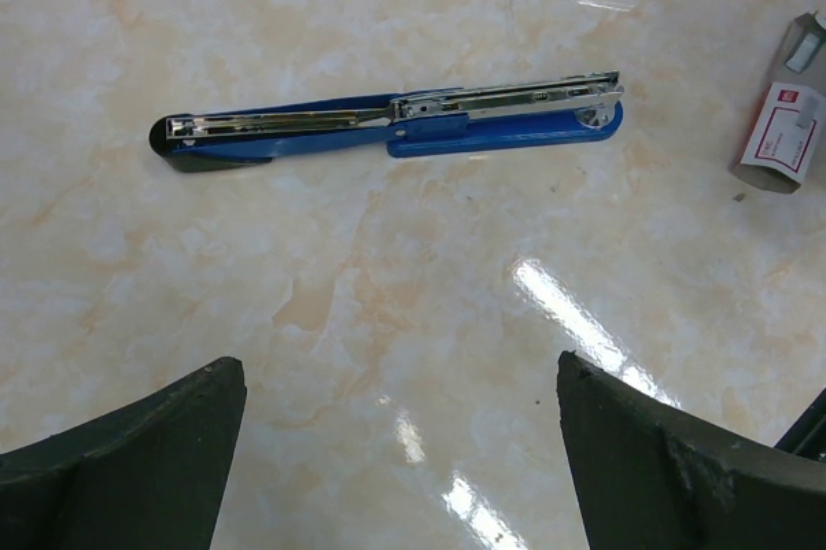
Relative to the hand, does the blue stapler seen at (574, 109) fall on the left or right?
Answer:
right
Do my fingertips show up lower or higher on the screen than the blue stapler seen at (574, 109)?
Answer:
lower
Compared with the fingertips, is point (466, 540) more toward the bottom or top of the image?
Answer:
bottom
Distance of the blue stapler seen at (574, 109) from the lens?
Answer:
roughly 32.7 centimetres
